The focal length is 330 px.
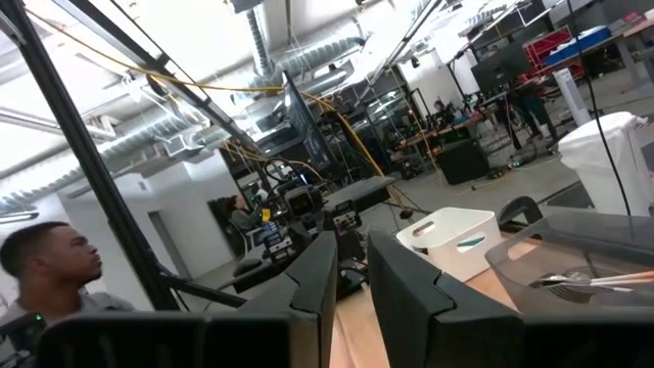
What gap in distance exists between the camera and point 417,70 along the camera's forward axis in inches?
206.37

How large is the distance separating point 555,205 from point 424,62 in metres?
3.38

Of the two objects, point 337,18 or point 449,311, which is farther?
point 337,18

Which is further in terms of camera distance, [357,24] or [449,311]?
[357,24]

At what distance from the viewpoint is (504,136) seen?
4.42m

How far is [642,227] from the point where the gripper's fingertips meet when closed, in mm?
445

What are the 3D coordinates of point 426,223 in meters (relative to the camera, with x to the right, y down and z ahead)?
(0.229, 0.084, 0.740)

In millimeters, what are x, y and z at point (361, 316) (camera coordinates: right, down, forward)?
(71, 250, 634)

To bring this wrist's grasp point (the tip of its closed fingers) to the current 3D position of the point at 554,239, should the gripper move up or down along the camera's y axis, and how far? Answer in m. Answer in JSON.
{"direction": "down", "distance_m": 0.057}

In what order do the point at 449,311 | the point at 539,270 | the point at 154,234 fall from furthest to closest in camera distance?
the point at 154,234 → the point at 539,270 → the point at 449,311

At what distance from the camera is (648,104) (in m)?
3.65

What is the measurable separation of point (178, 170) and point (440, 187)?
413.2cm

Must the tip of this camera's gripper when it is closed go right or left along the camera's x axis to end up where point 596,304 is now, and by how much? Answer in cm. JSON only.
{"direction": "right", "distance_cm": 30.5}

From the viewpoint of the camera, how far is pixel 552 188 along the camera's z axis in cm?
291.4

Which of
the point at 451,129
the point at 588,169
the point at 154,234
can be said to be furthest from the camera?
the point at 154,234

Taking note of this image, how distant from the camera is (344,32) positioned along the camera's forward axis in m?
4.41

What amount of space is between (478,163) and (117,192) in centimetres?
439.3

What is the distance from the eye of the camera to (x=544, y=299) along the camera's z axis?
36.1cm

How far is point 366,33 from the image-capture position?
14.866 feet

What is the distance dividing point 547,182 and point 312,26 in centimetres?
324.6

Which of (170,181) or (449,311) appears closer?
(449,311)

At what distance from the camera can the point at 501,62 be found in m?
4.01

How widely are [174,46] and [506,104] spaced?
394.2 cm

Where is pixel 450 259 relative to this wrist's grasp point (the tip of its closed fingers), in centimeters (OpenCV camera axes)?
(20.3, 10.6, 45.0)

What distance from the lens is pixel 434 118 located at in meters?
5.18

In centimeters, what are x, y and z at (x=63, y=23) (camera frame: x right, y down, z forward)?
(-185.9, -116.3, 234.6)

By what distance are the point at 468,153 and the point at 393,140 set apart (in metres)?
1.33
